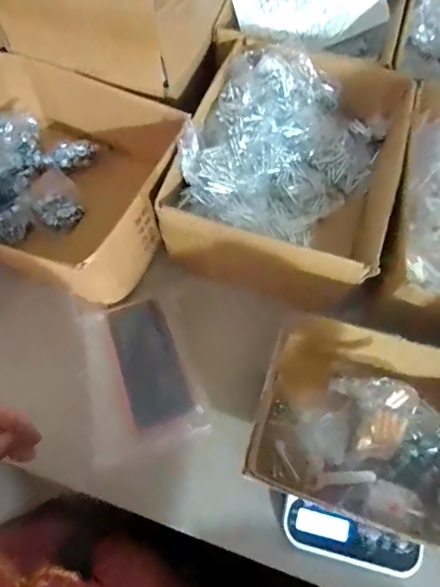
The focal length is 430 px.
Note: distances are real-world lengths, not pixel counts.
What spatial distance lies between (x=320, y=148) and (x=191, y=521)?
0.52m

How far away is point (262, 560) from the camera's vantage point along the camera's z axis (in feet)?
1.49

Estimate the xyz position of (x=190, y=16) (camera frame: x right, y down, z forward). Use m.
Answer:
(-0.038, -0.359, 0.557)

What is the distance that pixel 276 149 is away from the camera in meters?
0.59

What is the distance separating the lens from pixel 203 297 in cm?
58.7

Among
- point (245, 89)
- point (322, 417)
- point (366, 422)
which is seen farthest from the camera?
point (245, 89)

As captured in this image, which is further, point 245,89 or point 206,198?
point 245,89

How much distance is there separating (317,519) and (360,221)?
1.324ft

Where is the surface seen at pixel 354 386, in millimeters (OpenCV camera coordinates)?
(145, 101, 464)

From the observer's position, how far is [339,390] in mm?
461

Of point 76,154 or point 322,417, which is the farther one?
point 76,154

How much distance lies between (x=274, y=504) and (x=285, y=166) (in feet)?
1.42

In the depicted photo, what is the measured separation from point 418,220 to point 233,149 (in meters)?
0.27

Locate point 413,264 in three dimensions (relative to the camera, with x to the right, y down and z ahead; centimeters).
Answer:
(25.2, -3.7, 56.1)

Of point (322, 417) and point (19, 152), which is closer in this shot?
point (322, 417)

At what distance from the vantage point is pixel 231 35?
0.63 meters

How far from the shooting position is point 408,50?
0.76 meters

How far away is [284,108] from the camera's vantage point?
593 millimetres

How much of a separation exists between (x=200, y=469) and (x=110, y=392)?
5.70 inches

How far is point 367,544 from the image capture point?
0.45 metres

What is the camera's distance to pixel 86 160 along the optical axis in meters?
0.66

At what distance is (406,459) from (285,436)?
12.2 centimetres

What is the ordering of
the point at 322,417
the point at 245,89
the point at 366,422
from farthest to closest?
1. the point at 245,89
2. the point at 322,417
3. the point at 366,422
